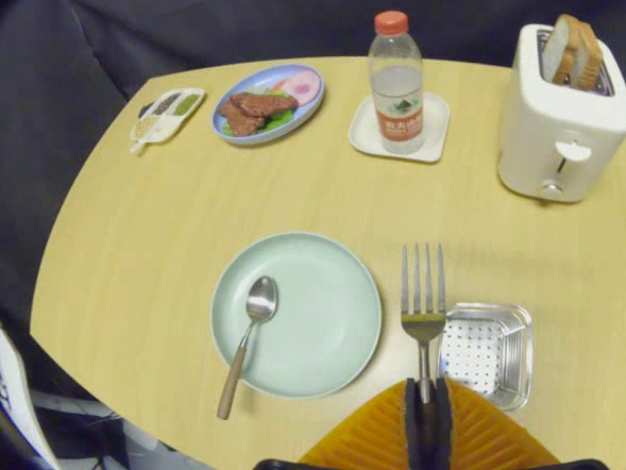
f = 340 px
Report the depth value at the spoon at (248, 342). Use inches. 15.1 in.
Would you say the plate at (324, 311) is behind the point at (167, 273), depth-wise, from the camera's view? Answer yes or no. No.
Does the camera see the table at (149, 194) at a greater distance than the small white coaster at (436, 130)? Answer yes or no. Yes.
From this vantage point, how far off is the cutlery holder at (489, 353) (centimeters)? 29.3 cm.
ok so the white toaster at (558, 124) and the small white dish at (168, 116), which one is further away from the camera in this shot The small white dish.
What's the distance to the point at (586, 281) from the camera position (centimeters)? 29.2 cm.
